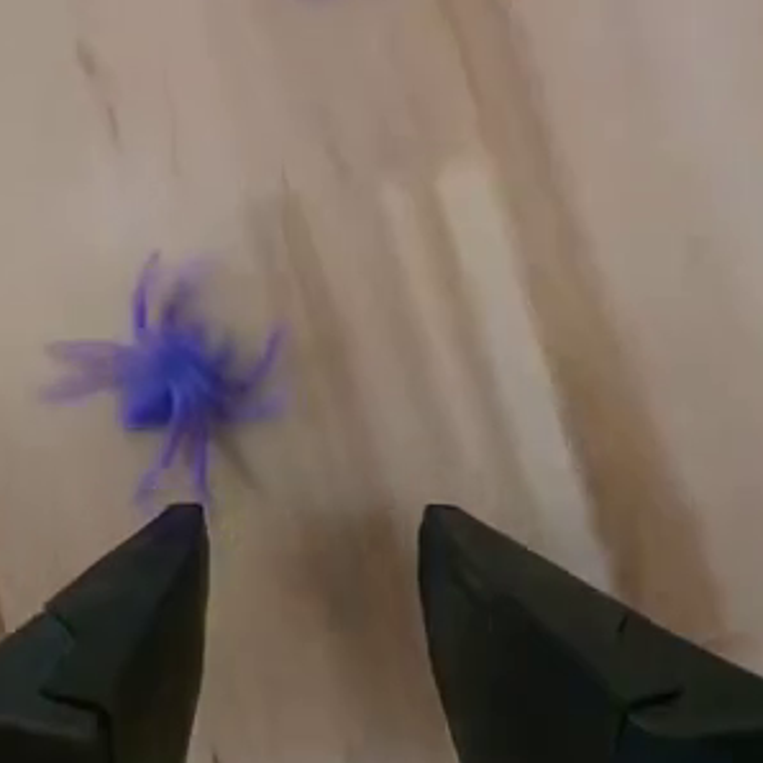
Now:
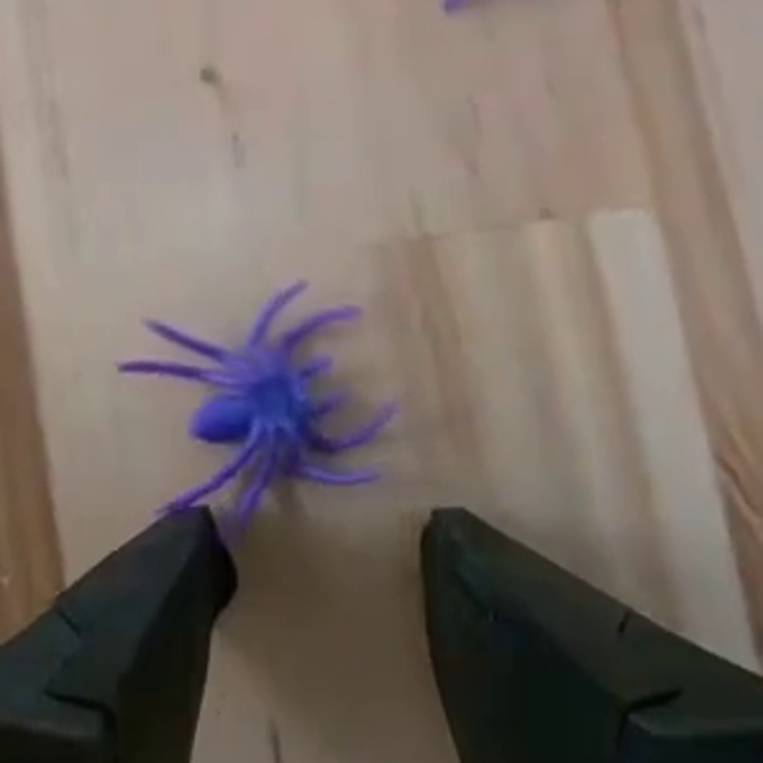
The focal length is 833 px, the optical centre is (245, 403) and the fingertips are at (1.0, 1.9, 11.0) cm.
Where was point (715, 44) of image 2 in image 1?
[524, 21]
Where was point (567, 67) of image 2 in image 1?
[404, 42]
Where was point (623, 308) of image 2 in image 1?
[467, 253]
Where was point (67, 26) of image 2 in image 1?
out of view
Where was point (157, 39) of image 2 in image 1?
[34, 29]
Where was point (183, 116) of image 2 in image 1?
[63, 102]
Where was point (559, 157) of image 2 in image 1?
[404, 121]
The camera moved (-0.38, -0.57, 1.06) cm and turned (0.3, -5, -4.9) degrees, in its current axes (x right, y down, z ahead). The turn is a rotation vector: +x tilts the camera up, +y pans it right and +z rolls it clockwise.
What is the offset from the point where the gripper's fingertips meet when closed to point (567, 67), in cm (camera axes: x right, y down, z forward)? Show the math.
In image 1: (404, 42)
Lens distortion: small
Without the rotation = (404, 42) rotated by (-0.3, 5, 4.9) degrees = (511, 57)
Parallax in x = 511 − 567 = -56 px
Pixels from centre = 511 − 245 = 266 px
Depth = (focal length × move right − pixels from centre × move ahead) / parallax = (833 × (-0.38) − 266 × 1.06) / (-56) = (-316.54 − 281.96) / (-56) = -598.5 / (-56) = 10.7 cm
Right of the camera = (x − centre x) × depth / focal length = (567 − 245) × 10.7 / 833 = 4.1 cm
Down from the camera = (y − centre y) × depth / focal length = (67 − 403) × 10.7 / 833 = -4.3 cm
Offset = (right, down, depth) − fingertips = (4.1, -4.3, 10.7) − (1.0, 1.9, 11.0) = (3.1, -6.2, -0.3) cm
If I closed now, would that point be between the fingertips? no
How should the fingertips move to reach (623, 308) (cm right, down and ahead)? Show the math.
In image 1: (467, 253)
Lens distortion: small
Without the rotation = (467, 253) rotated by (-0.3, 5, 4.9) degrees = (559, 277)
Parallax in x = 559 − 623 = -64 px
Pixels from centre = 559 − 245 = 314 px
Depth = (focal length × move right − pixels from centre × move ahead) / parallax = (833 × (-0.38) − 314 × 1.06) / (-64) = (-316.54 − 332.84) / (-64) = -649.38 / (-64) = 10.1 cm
Right of the camera = (x − centre x) × depth / focal length = (623 − 245) × 10.1 / 833 = 4.6 cm
Down from the camera = (y − centre y) × depth / focal length = (308 − 403) × 10.1 / 833 = -1.2 cm
Offset = (right, down, depth) − fingertips = (4.6, -1.2, 10.1) − (1.0, 1.9, 11.0) = (3.6, -3.1, -0.9) cm
If I closed now, would that point be between the fingertips? no
